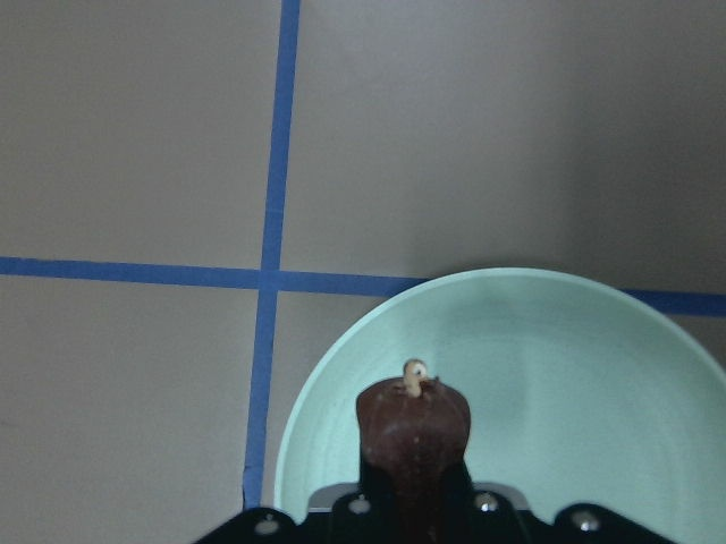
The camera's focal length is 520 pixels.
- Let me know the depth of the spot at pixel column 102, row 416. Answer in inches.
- 10.6 inches
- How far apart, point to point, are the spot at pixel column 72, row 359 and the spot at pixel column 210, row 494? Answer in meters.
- 0.101 meters
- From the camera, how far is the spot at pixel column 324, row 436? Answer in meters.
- 0.236 meters
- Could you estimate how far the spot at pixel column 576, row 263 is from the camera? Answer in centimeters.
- 23.5 centimeters
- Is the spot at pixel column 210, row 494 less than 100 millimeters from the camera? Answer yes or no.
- no
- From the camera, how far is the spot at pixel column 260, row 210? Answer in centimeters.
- 26.2 centimeters
